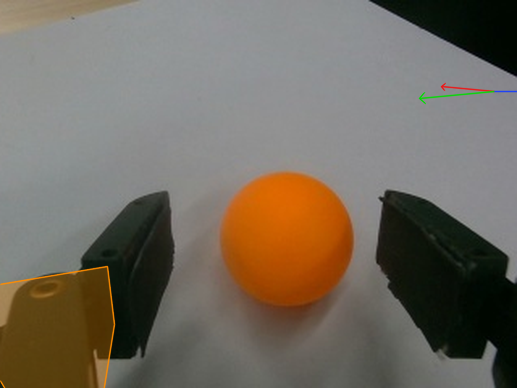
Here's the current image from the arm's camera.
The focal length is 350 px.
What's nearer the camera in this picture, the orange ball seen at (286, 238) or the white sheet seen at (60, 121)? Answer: the orange ball
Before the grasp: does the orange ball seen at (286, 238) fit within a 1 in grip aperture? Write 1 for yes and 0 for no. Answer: 0
